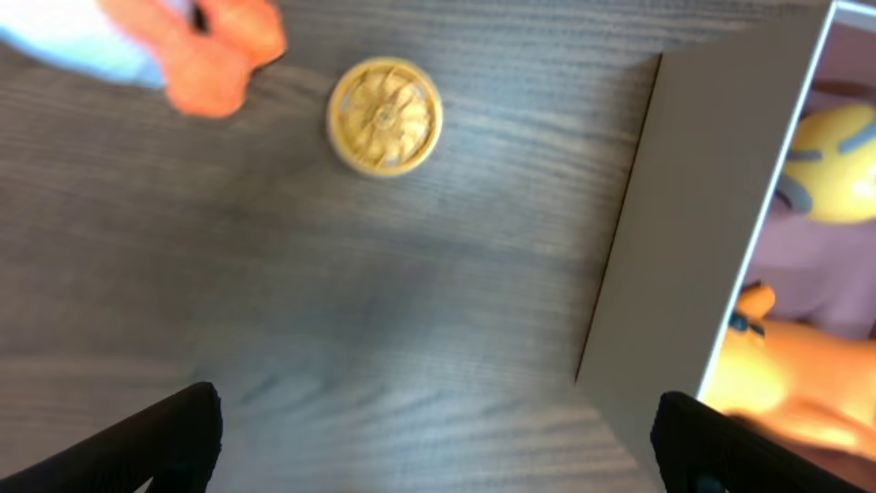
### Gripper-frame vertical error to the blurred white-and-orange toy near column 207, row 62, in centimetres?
The up/down move of the end effector in its own frame that lines it up with the blurred white-and-orange toy near column 207, row 62 is 6.2cm up.

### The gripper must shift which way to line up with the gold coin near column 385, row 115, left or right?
In this image, the gold coin near column 385, row 115 sits on the gripper's left.

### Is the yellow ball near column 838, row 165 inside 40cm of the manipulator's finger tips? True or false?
true

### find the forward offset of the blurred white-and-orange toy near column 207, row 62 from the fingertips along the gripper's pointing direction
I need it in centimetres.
In the gripper's forward direction, the gap from the tips to the blurred white-and-orange toy near column 207, row 62 measures 10.7cm.

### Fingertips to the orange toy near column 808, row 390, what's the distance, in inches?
From the end effector fingertips to the orange toy near column 808, row 390 it is 8.5in.

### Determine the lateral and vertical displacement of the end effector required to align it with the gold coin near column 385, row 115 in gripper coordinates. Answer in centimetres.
The sideways and vertical offset from the gripper's axis to the gold coin near column 385, row 115 is 2.4cm to the left and 3.8cm up.

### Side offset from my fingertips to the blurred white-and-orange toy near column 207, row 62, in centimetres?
The lateral offset of the blurred white-and-orange toy near column 207, row 62 from the gripper fingertips is 8.6cm to the left.

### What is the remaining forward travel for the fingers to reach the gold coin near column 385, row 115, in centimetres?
Along the tool axis, the gold coin near column 385, row 115 sits beyond the tool tip by 13.2cm.

